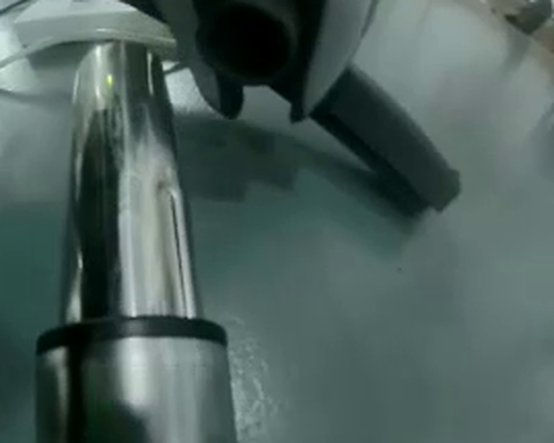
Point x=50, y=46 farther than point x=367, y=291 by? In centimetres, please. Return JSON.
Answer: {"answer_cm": 10.2}
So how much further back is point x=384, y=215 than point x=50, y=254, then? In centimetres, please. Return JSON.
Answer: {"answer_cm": 7.9}
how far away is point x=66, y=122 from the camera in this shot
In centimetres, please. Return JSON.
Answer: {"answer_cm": 19.2}
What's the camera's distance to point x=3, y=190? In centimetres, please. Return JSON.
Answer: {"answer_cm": 14.3}
